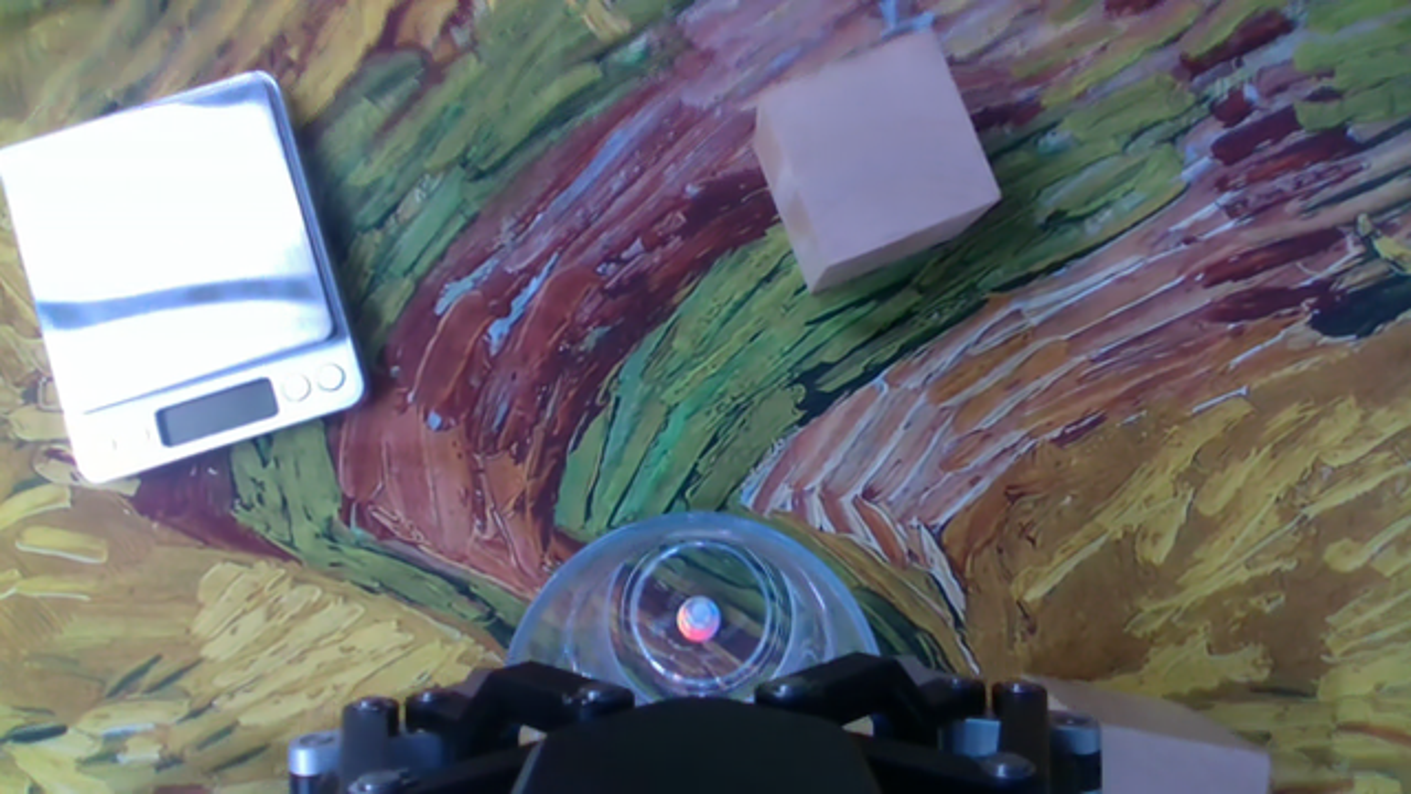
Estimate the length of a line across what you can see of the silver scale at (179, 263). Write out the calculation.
Real span ~ 12.4 cm
Opposite edges: (129, 112), (228, 444)
Span in pixels = sqrt((228 - 129)**2 + (444 - 112)**2) = 346 px
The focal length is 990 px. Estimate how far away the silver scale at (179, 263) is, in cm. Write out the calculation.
Distance = focal length * real span / span in pixels = 990 * 12.4 / 346 = 35.5 cm
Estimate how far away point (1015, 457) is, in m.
0.36
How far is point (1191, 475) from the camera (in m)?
0.36
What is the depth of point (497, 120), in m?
0.37
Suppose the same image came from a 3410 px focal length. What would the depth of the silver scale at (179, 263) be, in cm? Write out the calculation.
Distance = focal length * real span / span in pixels = 3410 * 12.4 / 346 = 122.2 cm
